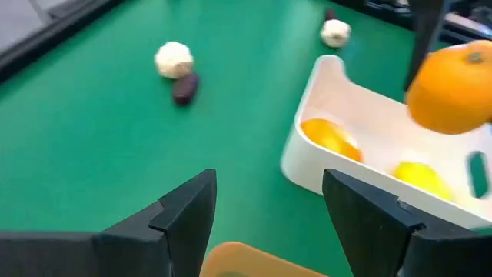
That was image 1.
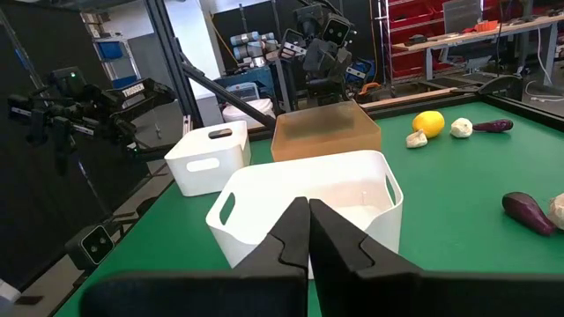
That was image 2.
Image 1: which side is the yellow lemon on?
right
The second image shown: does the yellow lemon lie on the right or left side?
right
